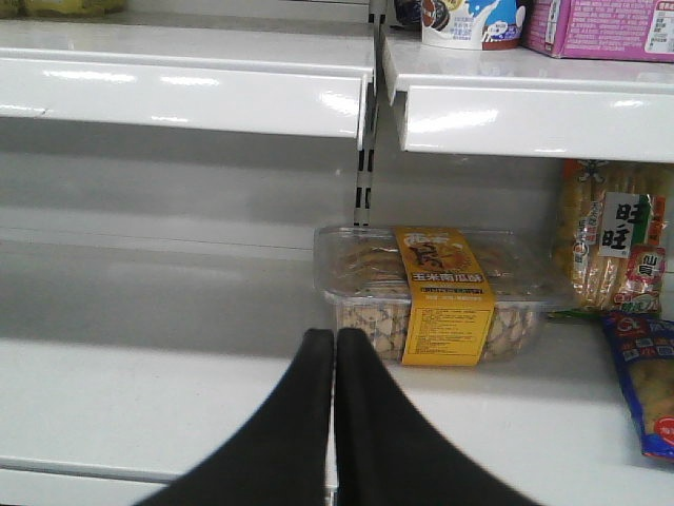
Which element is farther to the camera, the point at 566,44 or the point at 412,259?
the point at 412,259

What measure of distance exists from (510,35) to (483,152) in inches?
6.19

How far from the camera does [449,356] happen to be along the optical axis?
491mm

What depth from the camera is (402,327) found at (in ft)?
1.56

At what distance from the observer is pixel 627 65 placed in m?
0.29

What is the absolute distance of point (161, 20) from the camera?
0.46 m

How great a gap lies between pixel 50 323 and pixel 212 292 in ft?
0.56

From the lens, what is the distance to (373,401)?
0.278ft

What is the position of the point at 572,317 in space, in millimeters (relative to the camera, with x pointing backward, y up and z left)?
(-590, -94, -267)

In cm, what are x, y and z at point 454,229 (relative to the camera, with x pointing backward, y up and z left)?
(-58.2, 0.6, -13.3)

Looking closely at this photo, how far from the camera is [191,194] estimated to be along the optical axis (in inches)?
26.43

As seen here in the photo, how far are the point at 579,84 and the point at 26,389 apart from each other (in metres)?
0.49

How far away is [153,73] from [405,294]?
287mm

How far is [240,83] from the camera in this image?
252 millimetres

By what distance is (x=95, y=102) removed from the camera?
258 mm

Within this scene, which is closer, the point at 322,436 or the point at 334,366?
the point at 322,436

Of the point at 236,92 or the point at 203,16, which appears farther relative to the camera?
the point at 203,16

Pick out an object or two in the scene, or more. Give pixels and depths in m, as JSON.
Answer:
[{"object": "yellow label", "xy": [442, 295], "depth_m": 0.455}]
